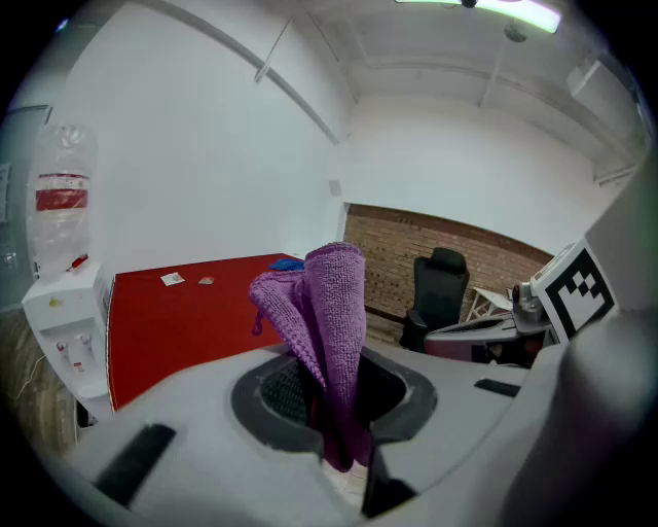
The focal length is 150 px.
| greater camera distance (the surface at (x=275, y=190), the surface at (x=302, y=201)) | The surface at (x=302, y=201) |
| larger camera distance the surface at (x=263, y=169) or the surface at (x=399, y=168) | The surface at (x=399, y=168) |
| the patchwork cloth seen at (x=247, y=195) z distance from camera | Not in frame |
